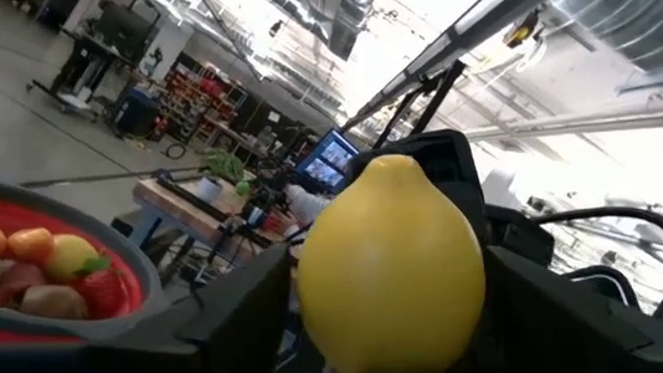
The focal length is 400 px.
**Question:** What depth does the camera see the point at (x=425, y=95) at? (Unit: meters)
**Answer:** I'd estimate 2.21 m.

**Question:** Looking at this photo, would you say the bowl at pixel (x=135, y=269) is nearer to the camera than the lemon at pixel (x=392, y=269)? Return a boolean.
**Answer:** false

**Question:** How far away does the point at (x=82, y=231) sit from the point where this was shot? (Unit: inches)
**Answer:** Close to 16 in.

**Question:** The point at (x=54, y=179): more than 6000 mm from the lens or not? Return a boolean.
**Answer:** false

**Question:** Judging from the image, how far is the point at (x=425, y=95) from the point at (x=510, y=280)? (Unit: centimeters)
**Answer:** Roughly 224 cm in a straight line.

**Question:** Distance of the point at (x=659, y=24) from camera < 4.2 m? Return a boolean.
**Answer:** true

